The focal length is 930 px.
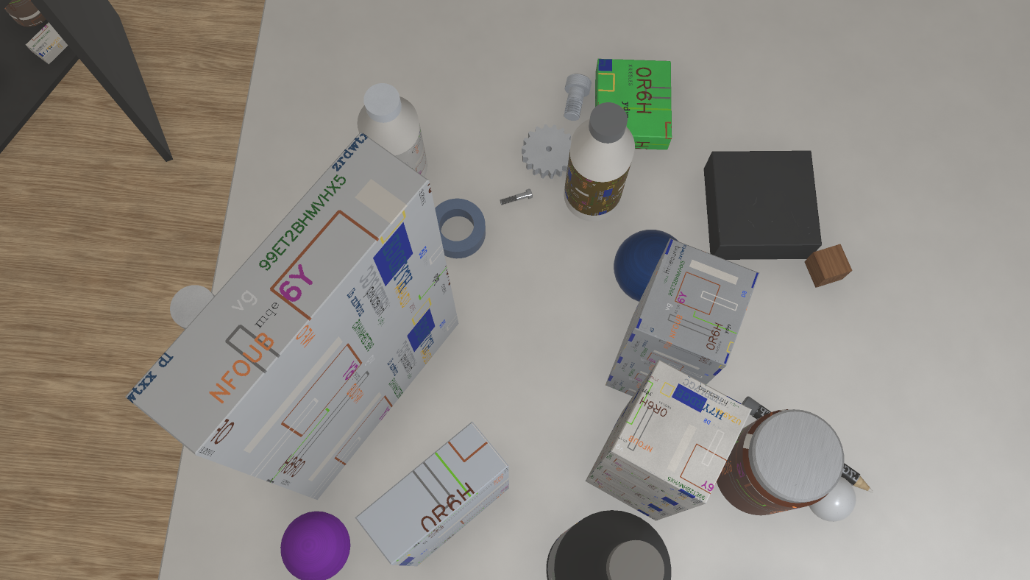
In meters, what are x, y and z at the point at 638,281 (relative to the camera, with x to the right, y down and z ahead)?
(0.107, -0.007, 0.810)

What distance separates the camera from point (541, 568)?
31.20 inches

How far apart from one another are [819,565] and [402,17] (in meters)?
0.655

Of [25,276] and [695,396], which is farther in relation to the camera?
[25,276]

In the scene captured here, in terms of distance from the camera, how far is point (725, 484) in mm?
783

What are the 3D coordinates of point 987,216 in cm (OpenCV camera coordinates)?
(45.2, -7.0, 88.8)

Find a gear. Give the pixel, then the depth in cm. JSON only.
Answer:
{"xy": [547, 151], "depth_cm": 89.2}

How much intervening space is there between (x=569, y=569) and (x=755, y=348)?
0.337 meters

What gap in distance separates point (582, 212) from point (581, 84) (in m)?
0.130

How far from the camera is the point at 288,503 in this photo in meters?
0.807

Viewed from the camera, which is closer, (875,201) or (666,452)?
(666,452)

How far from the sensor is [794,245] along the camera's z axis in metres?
0.837

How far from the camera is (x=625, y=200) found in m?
0.891

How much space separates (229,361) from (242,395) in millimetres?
21

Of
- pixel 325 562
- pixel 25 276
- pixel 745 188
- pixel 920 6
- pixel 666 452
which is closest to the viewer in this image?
pixel 666 452

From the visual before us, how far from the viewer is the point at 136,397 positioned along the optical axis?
1.647ft

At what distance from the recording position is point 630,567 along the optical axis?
504mm

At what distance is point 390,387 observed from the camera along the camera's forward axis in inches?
30.67
